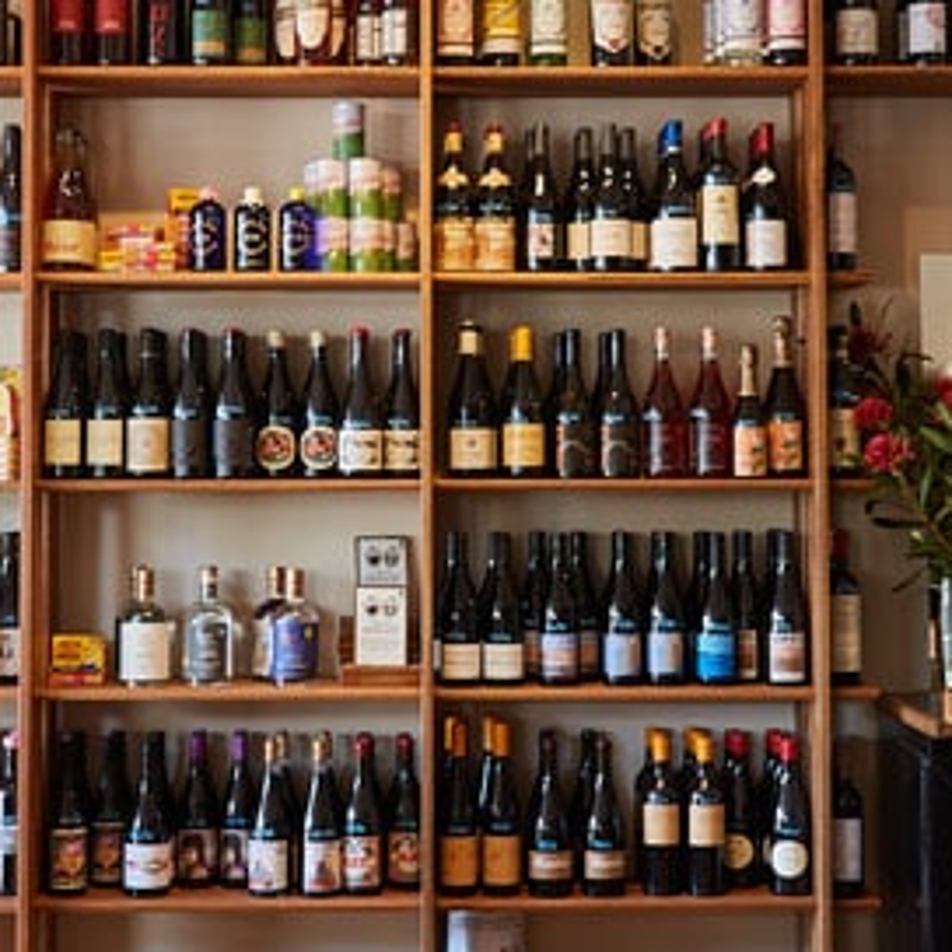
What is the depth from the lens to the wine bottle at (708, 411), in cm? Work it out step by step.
Opposite edges: (710, 326), (710, 478)
Real size parallel to the image plane: about 30.6 cm
Apparent size = 478 - 326 = 152 px
Focal length: about 1800 px
Distance from the camera = focal length * real size / apparent size = 1800 * 30.6 / 152 = 362.4 cm
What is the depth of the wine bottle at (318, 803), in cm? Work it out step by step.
Opposite edges: (321, 731), (320, 896)
Real size parallel to the image plane: about 32.8 cm
Apparent size = sqrt((321 - 320)^2 + (896 - 731)^2) = 165 px
Distance from the camera = focal length * real size / apparent size = 1800 * 32.8 / 165 = 357.8 cm
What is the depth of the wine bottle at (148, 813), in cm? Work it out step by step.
Opposite edges: (150, 731), (149, 895)
Real size parallel to the image plane: about 32.4 cm
Apparent size = sqrt((150 - 149)^2 + (895 - 731)^2) = 164 px
Distance from the camera = focal length * real size / apparent size = 1800 * 32.4 / 164 = 355.6 cm
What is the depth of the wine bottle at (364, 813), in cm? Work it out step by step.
Opposite edges: (364, 731), (364, 894)
Real size parallel to the image plane: about 32.5 cm
Apparent size = 894 - 731 = 163 px
Distance from the camera = focal length * real size / apparent size = 1800 * 32.5 / 163 = 358.9 cm
